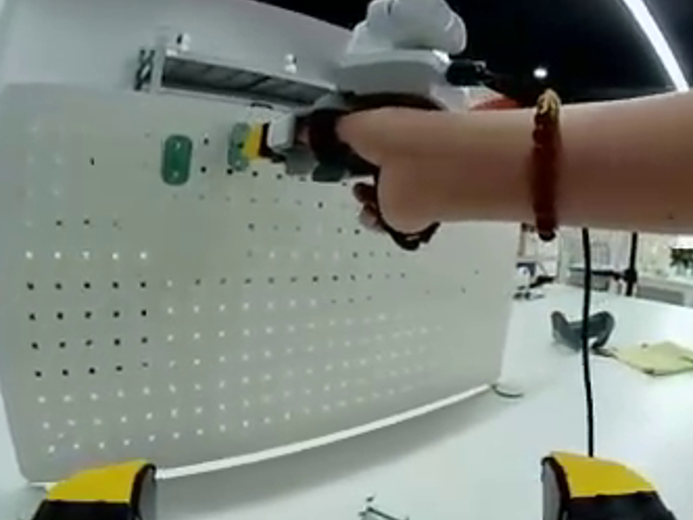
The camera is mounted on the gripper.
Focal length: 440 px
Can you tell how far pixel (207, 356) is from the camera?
Roughly 406 mm
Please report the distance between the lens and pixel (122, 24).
Roughly 2268 mm
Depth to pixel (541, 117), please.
Roughly 162 mm
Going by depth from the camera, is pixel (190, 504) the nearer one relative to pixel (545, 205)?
No
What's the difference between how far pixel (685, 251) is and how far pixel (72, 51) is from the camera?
Roughly 1061 mm
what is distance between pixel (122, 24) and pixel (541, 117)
Roughly 2972 mm
